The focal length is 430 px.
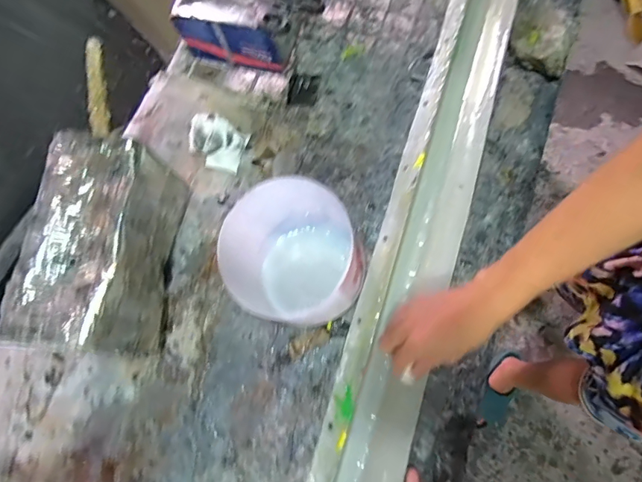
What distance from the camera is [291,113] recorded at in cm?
67.5

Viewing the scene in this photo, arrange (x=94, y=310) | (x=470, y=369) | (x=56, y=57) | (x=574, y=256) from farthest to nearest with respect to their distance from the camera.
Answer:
(x=56, y=57)
(x=470, y=369)
(x=94, y=310)
(x=574, y=256)

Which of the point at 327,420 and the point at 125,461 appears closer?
the point at 327,420

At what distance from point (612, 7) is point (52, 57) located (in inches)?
77.61

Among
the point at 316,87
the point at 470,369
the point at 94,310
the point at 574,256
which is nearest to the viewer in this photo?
the point at 574,256

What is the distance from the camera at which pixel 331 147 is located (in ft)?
2.171

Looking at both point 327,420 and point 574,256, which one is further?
point 327,420

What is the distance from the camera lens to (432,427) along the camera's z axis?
52.1 centimetres

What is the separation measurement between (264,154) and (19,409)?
1.591ft

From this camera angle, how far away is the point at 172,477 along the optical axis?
0.568 meters

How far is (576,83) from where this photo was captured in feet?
5.230

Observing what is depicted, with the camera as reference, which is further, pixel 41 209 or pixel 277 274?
pixel 277 274

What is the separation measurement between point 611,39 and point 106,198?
192.0 cm

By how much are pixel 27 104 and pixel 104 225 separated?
37.58 inches

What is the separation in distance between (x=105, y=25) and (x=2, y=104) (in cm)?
36.8

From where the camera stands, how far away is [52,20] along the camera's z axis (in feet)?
4.027

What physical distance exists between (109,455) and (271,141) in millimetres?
491

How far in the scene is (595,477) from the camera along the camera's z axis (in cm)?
114.3

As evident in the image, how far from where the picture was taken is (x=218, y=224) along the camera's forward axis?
65.4 centimetres

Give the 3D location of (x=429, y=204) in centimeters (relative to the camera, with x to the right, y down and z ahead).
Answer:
(14.6, -4.9, 55.7)

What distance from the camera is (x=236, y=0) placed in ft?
2.083

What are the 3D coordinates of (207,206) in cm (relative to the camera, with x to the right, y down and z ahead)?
(-16.9, -5.2, 66.2)

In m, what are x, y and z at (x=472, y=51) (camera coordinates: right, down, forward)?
(0.224, -0.279, 0.613)
